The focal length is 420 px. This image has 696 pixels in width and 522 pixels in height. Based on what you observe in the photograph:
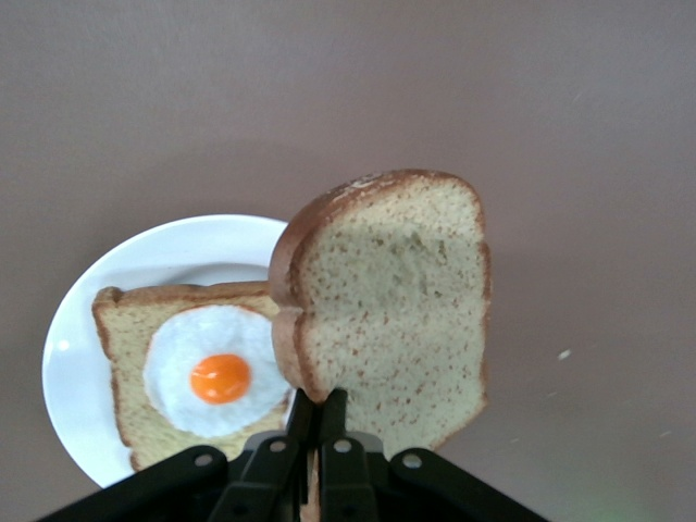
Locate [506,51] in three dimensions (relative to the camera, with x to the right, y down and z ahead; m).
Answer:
(0.101, -0.137, 0.271)

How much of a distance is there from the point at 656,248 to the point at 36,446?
1.592 ft

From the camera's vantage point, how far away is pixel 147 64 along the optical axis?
24.4 centimetres

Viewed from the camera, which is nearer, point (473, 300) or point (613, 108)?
point (473, 300)

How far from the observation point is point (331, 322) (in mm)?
142

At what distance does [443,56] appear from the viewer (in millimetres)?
267

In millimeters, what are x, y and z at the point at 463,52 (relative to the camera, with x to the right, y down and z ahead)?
(73, -135, 268)

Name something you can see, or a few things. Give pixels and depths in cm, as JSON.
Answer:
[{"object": "plate", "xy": [82, 326], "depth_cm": 24.5}]

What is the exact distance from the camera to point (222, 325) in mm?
253

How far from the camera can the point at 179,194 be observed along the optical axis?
265mm

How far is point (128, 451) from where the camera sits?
0.27 meters

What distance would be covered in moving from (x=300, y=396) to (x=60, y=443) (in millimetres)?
254

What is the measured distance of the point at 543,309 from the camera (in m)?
0.33

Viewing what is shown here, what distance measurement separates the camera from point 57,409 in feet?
0.84

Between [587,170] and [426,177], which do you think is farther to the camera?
[587,170]

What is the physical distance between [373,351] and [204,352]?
0.459 feet

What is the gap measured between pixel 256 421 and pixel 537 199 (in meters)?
0.25

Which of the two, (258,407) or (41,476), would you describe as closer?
(258,407)
